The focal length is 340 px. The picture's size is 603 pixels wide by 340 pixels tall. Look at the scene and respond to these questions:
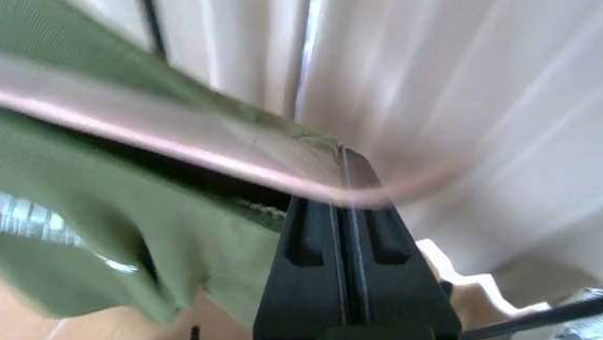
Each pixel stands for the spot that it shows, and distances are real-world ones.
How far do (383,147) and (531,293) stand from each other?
52.1cm

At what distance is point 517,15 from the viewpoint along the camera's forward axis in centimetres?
46.2

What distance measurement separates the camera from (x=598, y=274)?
26.21 inches

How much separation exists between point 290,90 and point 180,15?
275mm

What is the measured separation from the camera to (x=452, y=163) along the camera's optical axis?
75.6 centimetres

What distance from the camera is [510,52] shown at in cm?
50.8

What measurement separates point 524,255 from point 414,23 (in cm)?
60.4

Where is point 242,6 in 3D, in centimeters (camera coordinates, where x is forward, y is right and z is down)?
(61.0, -10.4, -29.0)

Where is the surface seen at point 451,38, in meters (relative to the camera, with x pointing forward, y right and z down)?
(0.524, 0.232, -0.204)

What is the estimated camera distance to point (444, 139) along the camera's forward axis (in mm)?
704

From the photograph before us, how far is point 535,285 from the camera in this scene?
31.11 inches

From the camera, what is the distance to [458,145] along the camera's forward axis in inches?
27.74

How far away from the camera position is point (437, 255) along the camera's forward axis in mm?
1019

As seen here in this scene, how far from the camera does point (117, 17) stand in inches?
31.83

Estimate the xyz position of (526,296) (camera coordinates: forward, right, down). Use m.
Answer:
(0.844, 0.570, 0.319)

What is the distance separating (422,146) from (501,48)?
27.6 cm

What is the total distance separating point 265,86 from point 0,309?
2.829ft
